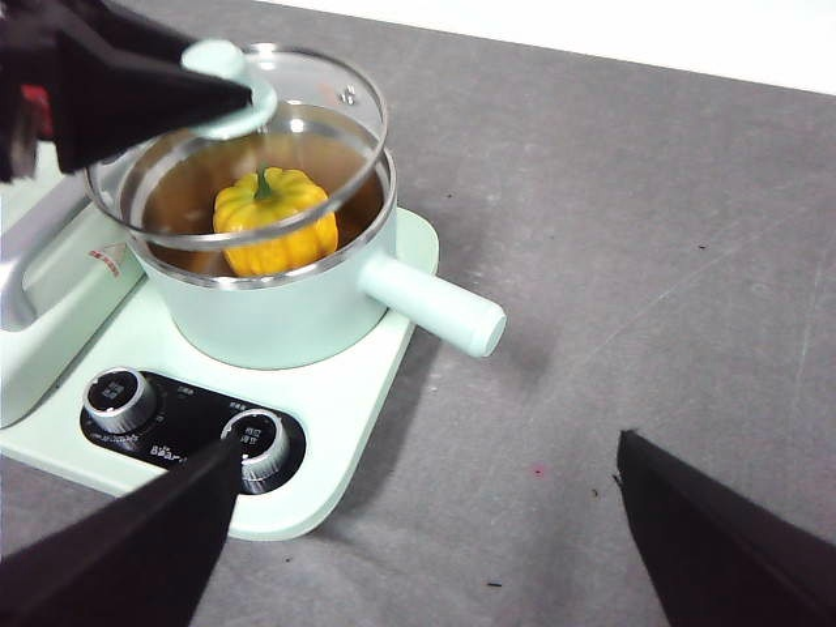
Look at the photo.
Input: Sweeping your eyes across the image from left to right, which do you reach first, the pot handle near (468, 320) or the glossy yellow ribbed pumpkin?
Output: the glossy yellow ribbed pumpkin
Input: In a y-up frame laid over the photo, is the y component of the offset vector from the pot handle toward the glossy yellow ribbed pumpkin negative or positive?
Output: positive
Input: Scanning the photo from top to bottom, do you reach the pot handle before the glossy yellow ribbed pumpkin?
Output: no
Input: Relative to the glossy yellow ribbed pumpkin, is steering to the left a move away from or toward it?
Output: toward
